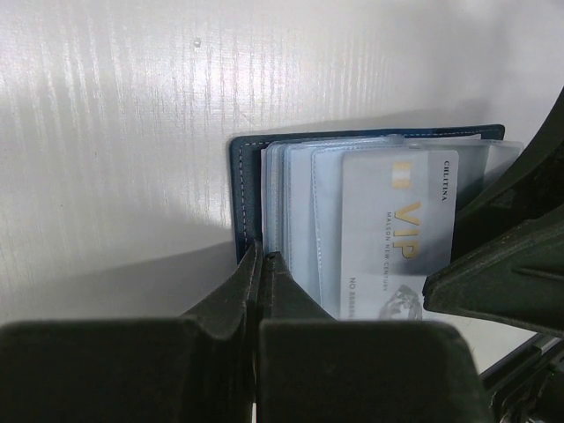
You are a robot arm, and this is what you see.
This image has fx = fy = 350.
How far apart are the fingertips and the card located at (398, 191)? 6.2 centimetres
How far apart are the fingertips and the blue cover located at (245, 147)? 4.8 centimetres
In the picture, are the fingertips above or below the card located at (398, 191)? below
